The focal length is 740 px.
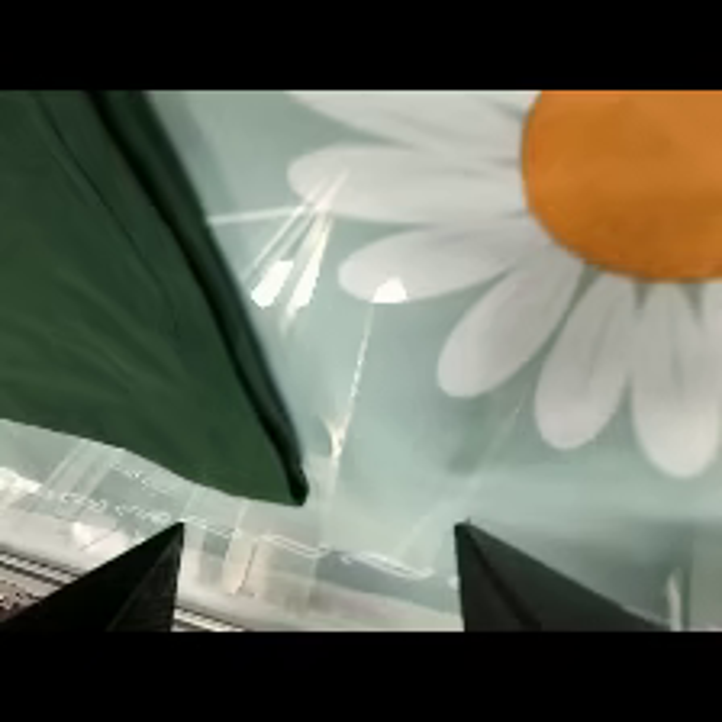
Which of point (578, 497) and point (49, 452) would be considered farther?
point (49, 452)

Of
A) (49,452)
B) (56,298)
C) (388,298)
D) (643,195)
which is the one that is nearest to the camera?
(643,195)

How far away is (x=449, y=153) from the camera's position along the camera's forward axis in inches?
4.34

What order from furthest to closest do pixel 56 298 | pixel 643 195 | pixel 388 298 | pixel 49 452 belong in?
pixel 49 452 → pixel 56 298 → pixel 388 298 → pixel 643 195

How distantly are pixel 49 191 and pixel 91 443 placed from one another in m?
0.107

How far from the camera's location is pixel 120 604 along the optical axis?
0.478ft

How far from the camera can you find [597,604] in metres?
0.143

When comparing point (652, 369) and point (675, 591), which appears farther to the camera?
point (675, 591)

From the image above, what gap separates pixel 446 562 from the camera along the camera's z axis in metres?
0.196

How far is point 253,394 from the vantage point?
0.177m

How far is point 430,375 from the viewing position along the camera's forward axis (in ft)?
0.479

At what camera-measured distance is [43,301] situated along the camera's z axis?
0.613ft

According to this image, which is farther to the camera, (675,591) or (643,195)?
(675,591)

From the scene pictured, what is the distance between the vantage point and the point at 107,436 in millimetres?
234

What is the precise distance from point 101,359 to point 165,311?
0.040m

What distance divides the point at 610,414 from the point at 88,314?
12.2 centimetres

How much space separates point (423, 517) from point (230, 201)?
9.1 cm

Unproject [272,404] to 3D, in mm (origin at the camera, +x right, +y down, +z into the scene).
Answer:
(-10, 1, 179)

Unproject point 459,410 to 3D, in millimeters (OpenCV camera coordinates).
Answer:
(30, 2, 149)

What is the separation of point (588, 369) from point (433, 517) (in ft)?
0.221

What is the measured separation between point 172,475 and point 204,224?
0.363 ft

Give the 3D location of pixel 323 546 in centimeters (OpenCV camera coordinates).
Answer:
(0.3, 4.3, 22.2)

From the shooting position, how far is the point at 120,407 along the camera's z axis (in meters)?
0.214
